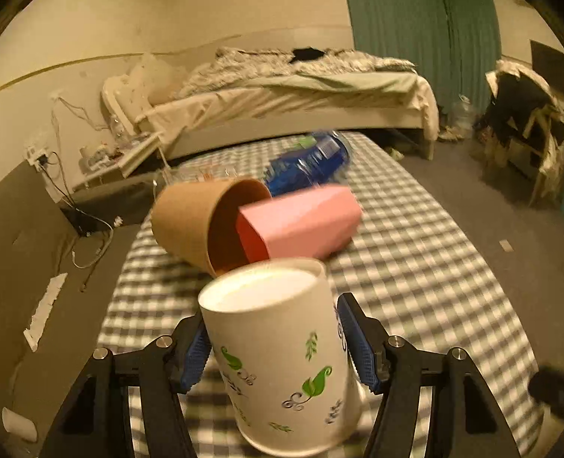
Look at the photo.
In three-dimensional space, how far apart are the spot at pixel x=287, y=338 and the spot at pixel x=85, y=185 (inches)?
48.1 in
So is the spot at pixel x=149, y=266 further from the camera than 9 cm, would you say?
yes
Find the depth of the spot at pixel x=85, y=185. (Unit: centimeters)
79.7 cm
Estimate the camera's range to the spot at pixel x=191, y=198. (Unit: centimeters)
16.2 cm
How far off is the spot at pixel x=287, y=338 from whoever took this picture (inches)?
2.6 in
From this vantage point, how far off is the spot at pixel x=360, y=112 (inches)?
47.0 in
